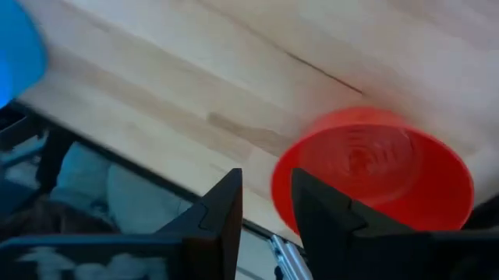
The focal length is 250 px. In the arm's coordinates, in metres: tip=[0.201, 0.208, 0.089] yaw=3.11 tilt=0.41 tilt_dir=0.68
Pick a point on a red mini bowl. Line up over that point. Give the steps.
Red mini bowl: at (376, 159)
Going straight down, the gripper lands at: (304, 90)
Error right in the picture ≈ 0.061 m
Error up in the picture ≈ -0.045 m
Picture right, in the arm's axes = (cos(yaw), sin(yaw)) = (cos(3.11), sin(3.11)) = (-1.000, 0.032)
Picture up, in the arm's axes = (-sin(yaw), cos(yaw)) = (-0.032, -1.000)
Move = error right · picture right + error up · picture up = 0.061 · (-1.000, 0.032) + (-0.045) · (-0.032, -1.000) = (-0.060, 0.047) m
New position = tip + move = (0.201, 0.208) + (-0.060, 0.047) = (0.141, 0.255) m
Distance to move = √((-0.060)² + 0.047²) = 0.076 m
Lined up to begin with (within 0.02 m)? 0.076 ≥ 0.02, so no
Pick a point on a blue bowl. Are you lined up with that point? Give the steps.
Blue bowl: at (23, 59)
Going straight down, the gripper lands at: (304, 90)
Error right in the picture ≈ -0.226 m
Error up in the picture ≈ 0.012 m
Picture right, in the arm's axes = (cos(yaw), sin(yaw)) = (cos(3.11), sin(3.11)) = (-1.000, 0.032)
Picture up, in the arm's axes = (-sin(yaw), cos(yaw)) = (-0.032, -1.000)
Move = error right · picture right + error up · picture up = -0.226 · (-1.000, 0.032) + 0.012 · (-0.032, -1.000) = (0.226, -0.019) m
New position = tip + move = (0.201, 0.208) + (0.226, -0.019) = (0.427, 0.189) m
Distance to move = √(0.226² + (-0.019)²) = 0.227 m
Lined up (within 0.02 m)? 0.227 ≥ 0.02, so no
